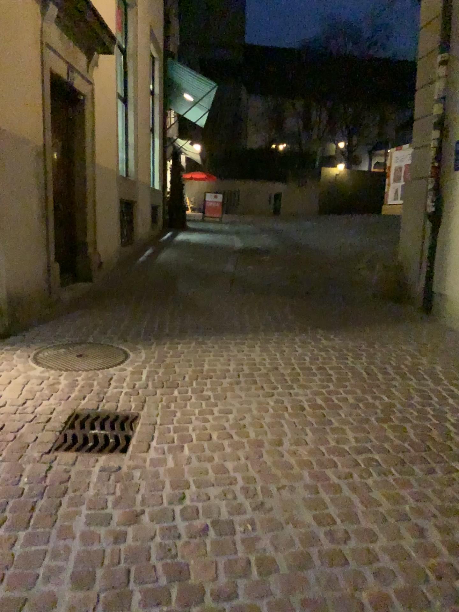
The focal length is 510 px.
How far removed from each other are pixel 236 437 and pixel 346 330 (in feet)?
7.33

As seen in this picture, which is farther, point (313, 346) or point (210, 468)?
point (313, 346)

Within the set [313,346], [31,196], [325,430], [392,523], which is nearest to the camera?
[392,523]

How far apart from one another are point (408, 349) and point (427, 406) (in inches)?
44.7

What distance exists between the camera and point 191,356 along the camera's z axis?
3924mm

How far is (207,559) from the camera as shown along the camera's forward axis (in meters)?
1.78

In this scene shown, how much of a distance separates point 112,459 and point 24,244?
8.82ft

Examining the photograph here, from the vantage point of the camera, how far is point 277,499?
2.13 m

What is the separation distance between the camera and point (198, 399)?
10.4 feet

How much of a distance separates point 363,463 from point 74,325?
9.93ft

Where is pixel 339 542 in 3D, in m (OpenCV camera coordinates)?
(0.41, 0.90, 1.87)

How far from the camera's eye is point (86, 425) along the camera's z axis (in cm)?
280

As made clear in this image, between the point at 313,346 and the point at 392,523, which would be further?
the point at 313,346

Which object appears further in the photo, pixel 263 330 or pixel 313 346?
pixel 263 330

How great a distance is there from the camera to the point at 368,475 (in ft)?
7.62

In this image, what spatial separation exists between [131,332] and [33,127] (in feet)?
6.49

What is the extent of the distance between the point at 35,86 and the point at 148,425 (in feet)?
10.6

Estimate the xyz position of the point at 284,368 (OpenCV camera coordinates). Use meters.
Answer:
(0.41, 0.50, 3.70)

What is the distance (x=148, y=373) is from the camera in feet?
11.8

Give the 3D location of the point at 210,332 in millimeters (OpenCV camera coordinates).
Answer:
(-160, 291, 4465)

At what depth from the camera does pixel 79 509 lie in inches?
81.0

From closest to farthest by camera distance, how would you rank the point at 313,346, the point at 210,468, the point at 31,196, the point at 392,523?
the point at 392,523 < the point at 210,468 < the point at 313,346 < the point at 31,196

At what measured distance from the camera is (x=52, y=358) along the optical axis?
378cm
